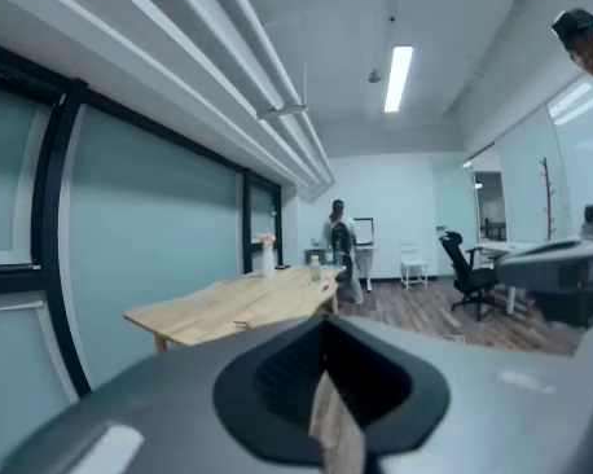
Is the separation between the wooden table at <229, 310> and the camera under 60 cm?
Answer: No
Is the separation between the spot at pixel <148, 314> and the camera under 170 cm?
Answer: Yes
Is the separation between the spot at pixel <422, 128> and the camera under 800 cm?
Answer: Yes
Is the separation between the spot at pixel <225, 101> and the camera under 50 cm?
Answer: No
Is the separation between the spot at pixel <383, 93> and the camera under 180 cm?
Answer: No
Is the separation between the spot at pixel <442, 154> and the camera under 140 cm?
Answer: No
